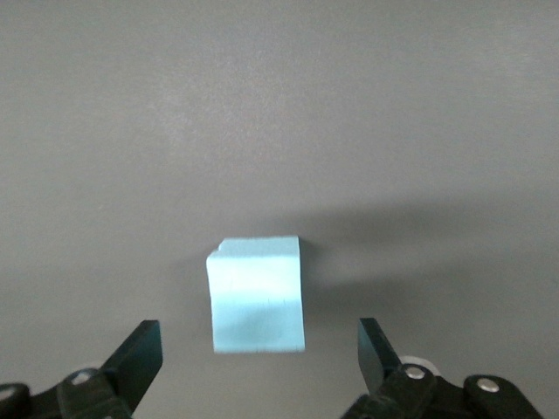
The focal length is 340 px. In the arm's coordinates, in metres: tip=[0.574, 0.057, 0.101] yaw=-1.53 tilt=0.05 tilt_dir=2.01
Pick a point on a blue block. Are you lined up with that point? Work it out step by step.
Blue block: at (253, 272)
Spot straight below the gripper: (268, 308)
Offset right in the picture ≈ -0.009 m
Offset up in the picture ≈ 0.022 m
Picture right, in the arm's axes = (cos(yaw), sin(yaw)) = (cos(-1.53), sin(-1.53)) = (0.041, -0.999)
Picture up, in the arm's axes = (-sin(yaw), cos(yaw)) = (0.999, 0.041)
Move = offset right × picture right + offset up × picture up = -0.009 × (0.041, -0.999) + 0.022 × (0.999, 0.041) = (0.022, 0.010) m
New position = tip + move = (0.574, 0.057) + (0.022, 0.010) = (0.596, 0.067) m
Distance to move = √(0.022² + 0.010²) = 0.024 m
Lined up (within 0.02 m)? 0.024 ≥ 0.02, so no
